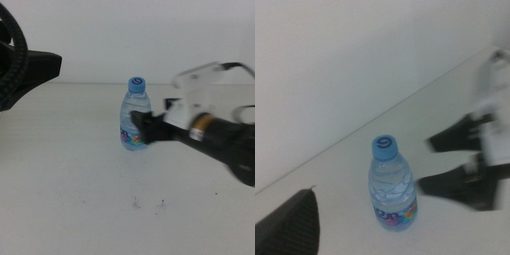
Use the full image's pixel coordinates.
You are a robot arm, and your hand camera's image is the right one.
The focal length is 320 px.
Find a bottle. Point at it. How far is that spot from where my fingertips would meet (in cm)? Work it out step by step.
Where the fingertips would meet: pixel (415, 211), depth ≈ 11.9 cm
Bottle: pixel (391, 188), depth ≈ 40.9 cm
Ahead = object depth − fingertip depth = 40.9 − 11.9 = 29.0 cm
Right of the fingertips ≈ -2.1 cm
Down from the fingertips ≈ 4.6 cm
Distance = √(ahead² + right² + down²) = √(29.0² + (-2.1)² + 4.6²) = 29.4 cm
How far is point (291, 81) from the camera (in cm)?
52.4
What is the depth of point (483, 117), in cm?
32.0
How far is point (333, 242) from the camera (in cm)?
52.0
